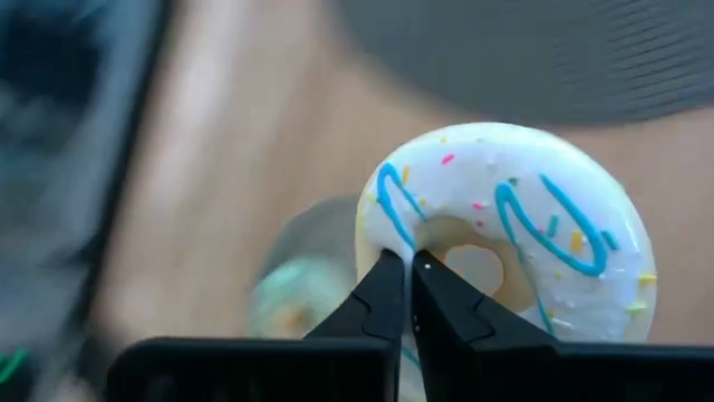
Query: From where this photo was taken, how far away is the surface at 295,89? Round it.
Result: 12 inches
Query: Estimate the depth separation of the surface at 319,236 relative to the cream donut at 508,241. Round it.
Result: 7 inches
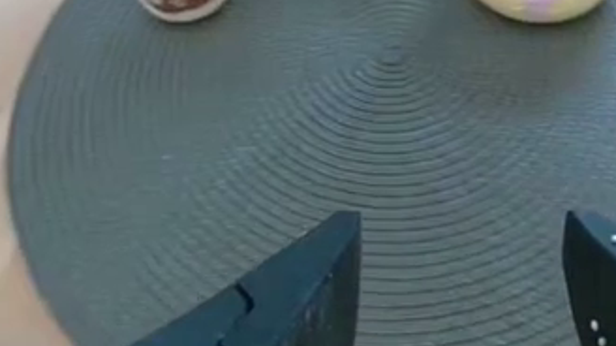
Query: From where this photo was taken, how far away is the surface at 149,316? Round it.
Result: 10 inches
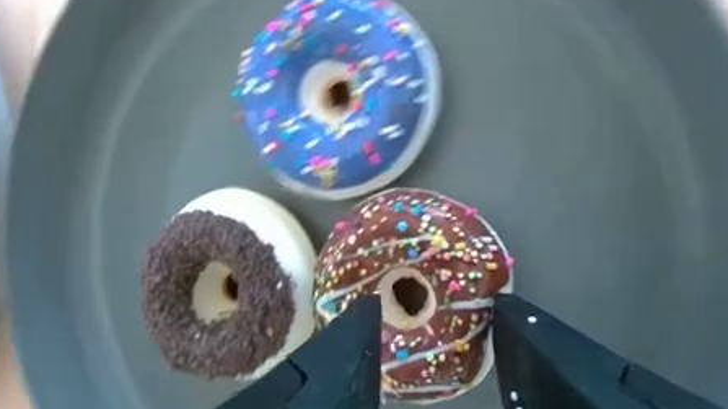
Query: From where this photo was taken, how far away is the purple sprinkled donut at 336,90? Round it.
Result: 5 inches
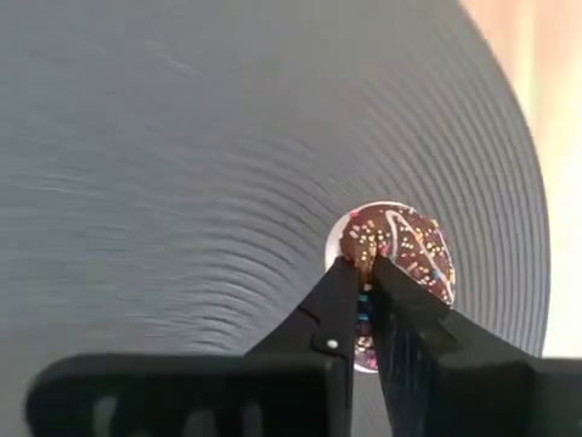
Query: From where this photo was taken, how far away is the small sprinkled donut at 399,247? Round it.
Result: 4 inches
